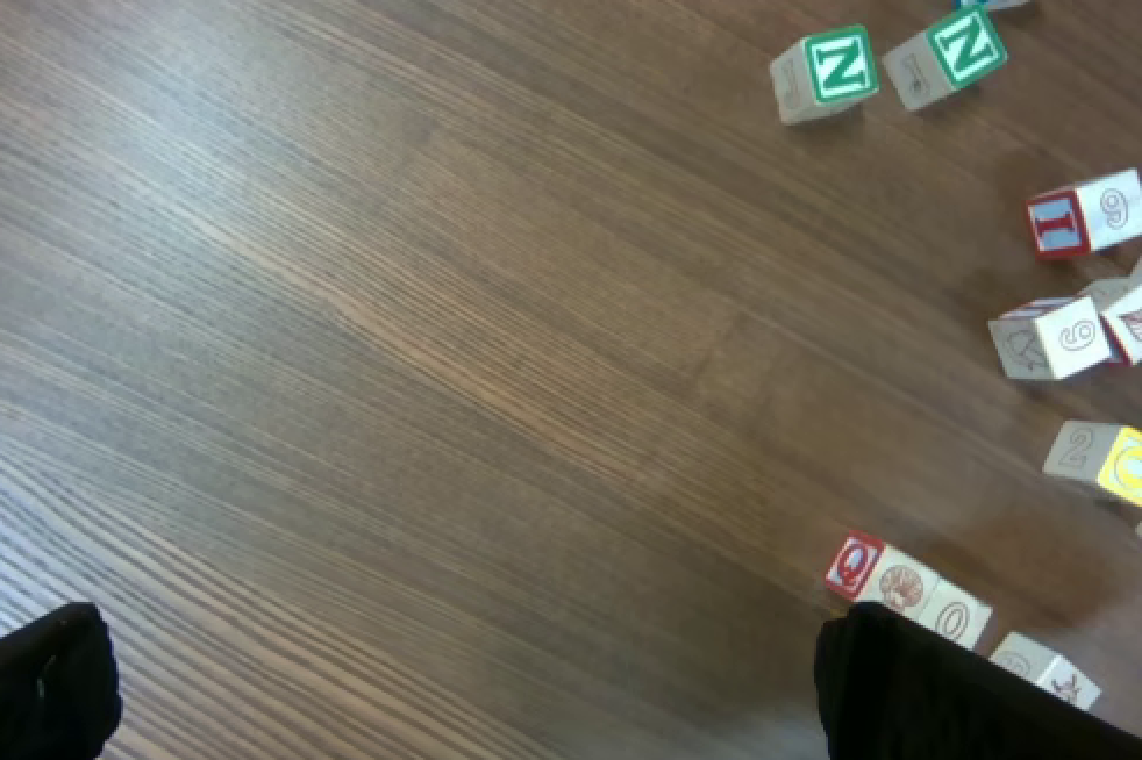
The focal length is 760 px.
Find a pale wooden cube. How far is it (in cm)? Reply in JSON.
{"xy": [1052, 345], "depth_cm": 33.3}
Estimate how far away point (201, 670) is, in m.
0.336
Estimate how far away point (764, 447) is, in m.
0.354
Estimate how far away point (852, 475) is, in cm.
35.9
